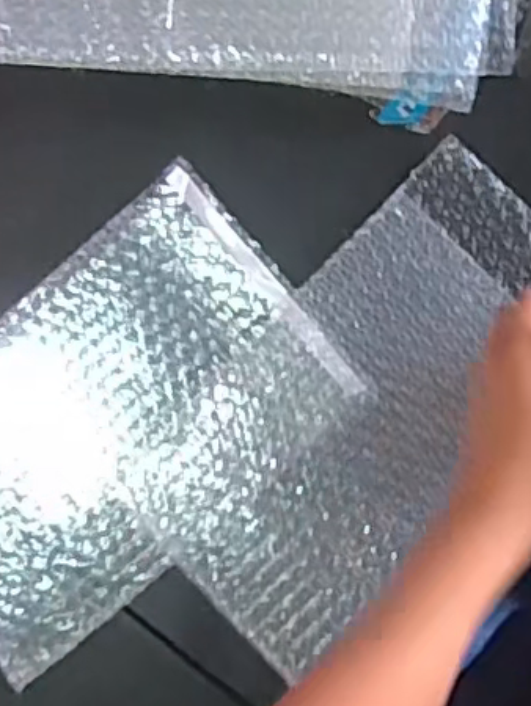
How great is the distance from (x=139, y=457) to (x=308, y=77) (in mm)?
251

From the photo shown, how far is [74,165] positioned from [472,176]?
32.1 cm

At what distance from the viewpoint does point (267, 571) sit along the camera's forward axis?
1.786 feet

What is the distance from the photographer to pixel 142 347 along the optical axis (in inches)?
21.96

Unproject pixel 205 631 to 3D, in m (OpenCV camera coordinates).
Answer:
(-0.036, 0.169, 0.568)

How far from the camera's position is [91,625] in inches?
22.85

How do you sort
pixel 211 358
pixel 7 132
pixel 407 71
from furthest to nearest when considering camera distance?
1. pixel 7 132
2. pixel 211 358
3. pixel 407 71

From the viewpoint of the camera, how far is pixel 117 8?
511mm

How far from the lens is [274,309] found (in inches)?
21.06

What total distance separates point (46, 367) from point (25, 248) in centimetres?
15.3

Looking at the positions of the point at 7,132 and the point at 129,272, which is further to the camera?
the point at 7,132

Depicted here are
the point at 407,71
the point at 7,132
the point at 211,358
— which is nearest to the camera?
the point at 407,71

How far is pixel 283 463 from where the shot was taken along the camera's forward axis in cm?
53.7

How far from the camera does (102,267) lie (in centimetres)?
55.9

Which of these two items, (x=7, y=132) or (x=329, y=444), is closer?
(x=329, y=444)

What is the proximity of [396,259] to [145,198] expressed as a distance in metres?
0.16

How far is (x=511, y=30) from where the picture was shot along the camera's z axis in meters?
0.50

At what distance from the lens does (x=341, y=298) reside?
1.718ft

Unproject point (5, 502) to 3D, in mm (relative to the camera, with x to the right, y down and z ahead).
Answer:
(-163, 93, 582)

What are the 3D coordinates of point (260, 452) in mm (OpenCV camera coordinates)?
(-3, 58, 539)

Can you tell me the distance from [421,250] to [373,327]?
0.05 meters

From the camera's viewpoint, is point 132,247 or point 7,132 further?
point 7,132

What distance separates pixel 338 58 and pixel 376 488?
0.823 ft
